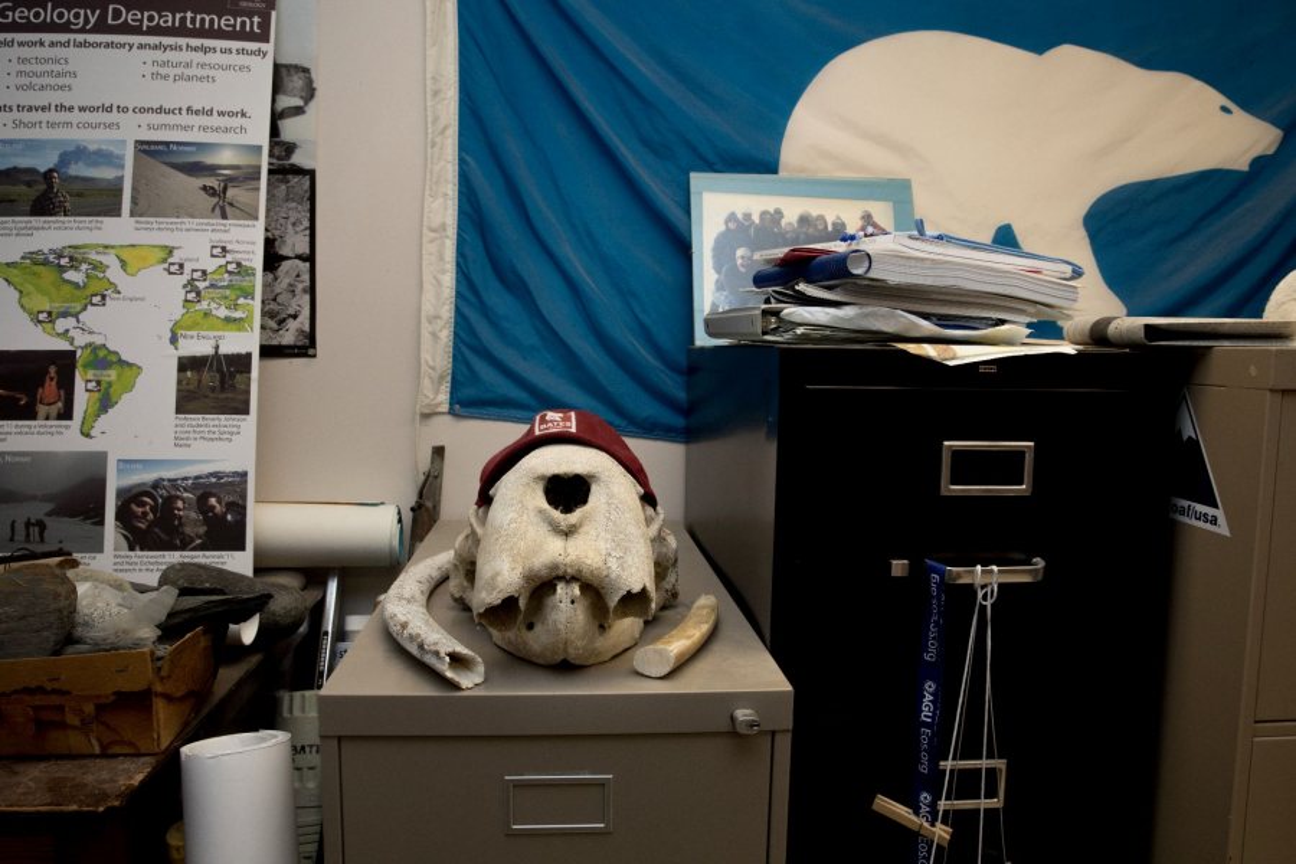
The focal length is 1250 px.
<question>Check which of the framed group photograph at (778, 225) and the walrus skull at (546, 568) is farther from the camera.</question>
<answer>the framed group photograph</answer>
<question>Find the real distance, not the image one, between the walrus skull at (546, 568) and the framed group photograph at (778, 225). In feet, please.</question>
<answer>2.2 ft</answer>
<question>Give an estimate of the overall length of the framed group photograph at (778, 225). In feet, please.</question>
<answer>0.9 ft</answer>
